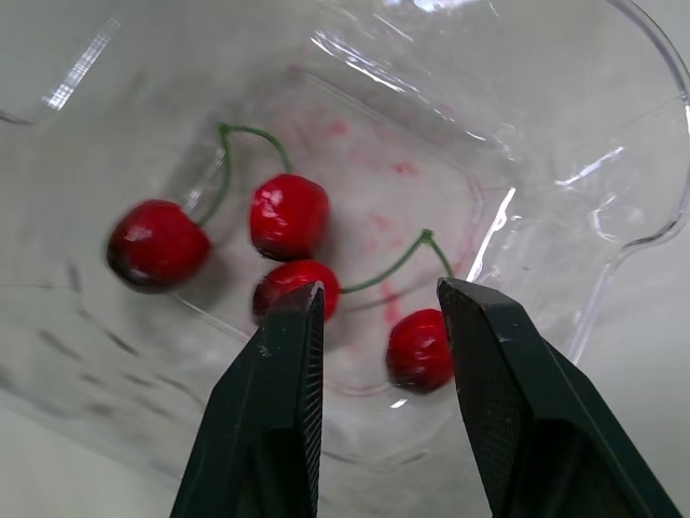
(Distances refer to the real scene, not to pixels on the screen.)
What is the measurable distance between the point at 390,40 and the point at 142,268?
5.05 inches

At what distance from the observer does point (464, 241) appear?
0.172 meters

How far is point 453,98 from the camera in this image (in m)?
0.171

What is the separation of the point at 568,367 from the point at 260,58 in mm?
156

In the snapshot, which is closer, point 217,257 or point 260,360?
point 260,360

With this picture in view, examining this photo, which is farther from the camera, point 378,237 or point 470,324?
point 378,237

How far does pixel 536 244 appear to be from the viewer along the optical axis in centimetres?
16.9

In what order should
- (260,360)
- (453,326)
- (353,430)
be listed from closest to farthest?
(260,360), (453,326), (353,430)

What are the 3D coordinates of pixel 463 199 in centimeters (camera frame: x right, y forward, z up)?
(4.9, 17.4, 2.5)

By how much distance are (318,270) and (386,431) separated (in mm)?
67

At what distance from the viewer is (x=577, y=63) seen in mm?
181

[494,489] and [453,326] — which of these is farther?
[453,326]

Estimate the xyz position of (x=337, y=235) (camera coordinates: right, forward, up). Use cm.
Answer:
(-0.3, 16.8, 1.0)

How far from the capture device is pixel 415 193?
6.81 inches

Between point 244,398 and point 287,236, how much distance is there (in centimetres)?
8.5

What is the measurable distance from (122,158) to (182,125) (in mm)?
26

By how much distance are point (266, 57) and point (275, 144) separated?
0.035 metres

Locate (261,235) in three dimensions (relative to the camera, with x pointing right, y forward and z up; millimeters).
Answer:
(-28, 141, 8)

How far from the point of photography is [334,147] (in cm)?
17.1

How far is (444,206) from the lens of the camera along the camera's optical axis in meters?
0.173

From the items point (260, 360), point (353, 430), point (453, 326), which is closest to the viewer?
point (260, 360)

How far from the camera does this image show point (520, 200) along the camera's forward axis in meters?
0.172

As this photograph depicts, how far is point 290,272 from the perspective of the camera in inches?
5.64
